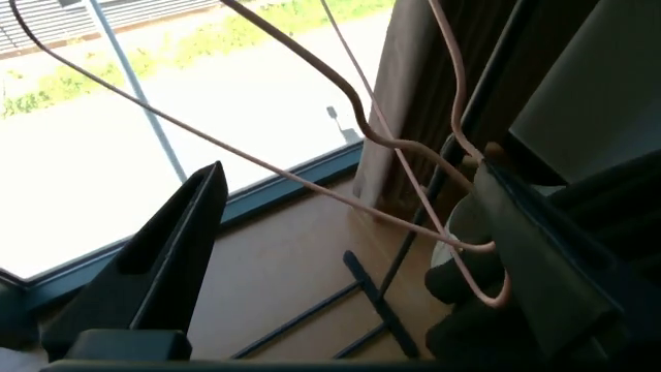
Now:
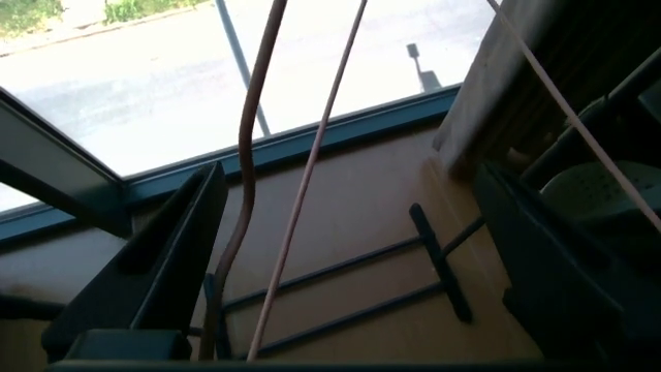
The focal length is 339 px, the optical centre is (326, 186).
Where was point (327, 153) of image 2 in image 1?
[258, 215]
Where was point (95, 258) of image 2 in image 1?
out of view
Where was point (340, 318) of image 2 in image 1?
out of view
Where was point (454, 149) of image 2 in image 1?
[372, 193]
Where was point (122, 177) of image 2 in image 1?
[24, 279]
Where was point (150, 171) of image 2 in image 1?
[60, 265]
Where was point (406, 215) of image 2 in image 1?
[341, 264]
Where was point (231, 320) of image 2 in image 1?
out of view
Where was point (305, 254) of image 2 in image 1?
[245, 323]
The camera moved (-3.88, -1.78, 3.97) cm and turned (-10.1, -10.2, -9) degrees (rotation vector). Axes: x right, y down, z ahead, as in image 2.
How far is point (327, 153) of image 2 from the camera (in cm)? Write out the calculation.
Match in image 1: (258, 215)
Lens distortion: small
Without the rotation = (258, 215) rotated by (10.1, 10.2, 9) degrees = (320, 149)
Disparity in x = 320 - 327 = -7 px, too small to triangulate
Estimated depth ~ 135.6 cm
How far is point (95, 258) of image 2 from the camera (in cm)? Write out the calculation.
Match in image 1: out of view, so can't triangulate
Estimated depth ~ 120.1 cm
